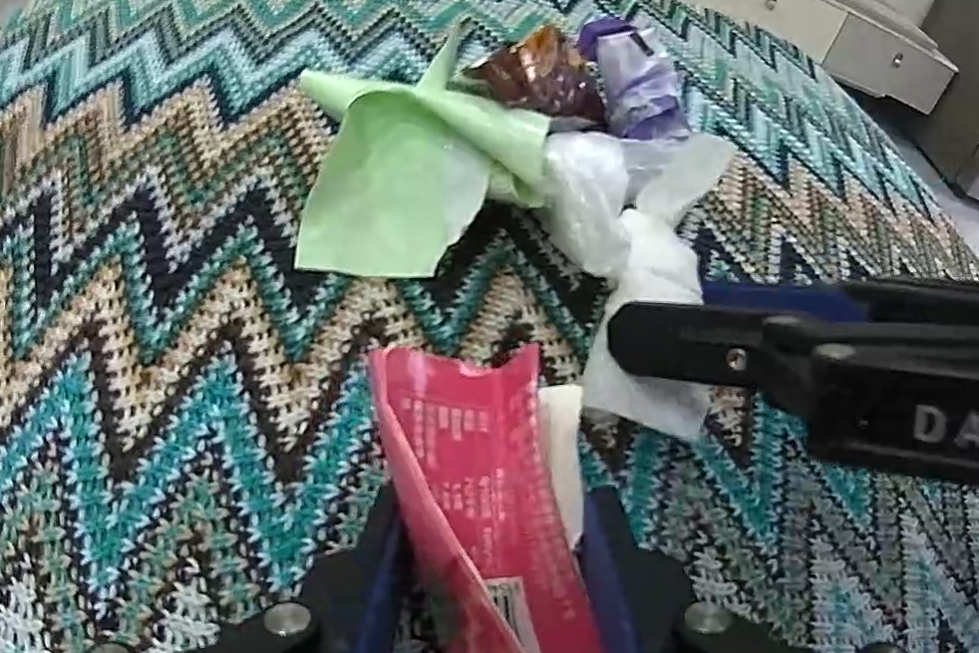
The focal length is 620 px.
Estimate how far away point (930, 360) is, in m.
0.077
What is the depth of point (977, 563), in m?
0.162
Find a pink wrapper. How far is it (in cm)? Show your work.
Location: (460, 434)
Endpoints: (409, 541), (558, 510)
Size in pixels = √((558 - 409)² + (541 - 510)²) = 152 px
Actual size ≈ 2.8 cm
Distance = focal length × actual size / size in pixels = 620 × 2.8 / 152 = 11.4 cm
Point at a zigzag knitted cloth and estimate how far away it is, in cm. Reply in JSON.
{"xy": [61, 402], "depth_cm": 13.1}
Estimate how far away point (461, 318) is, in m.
0.178
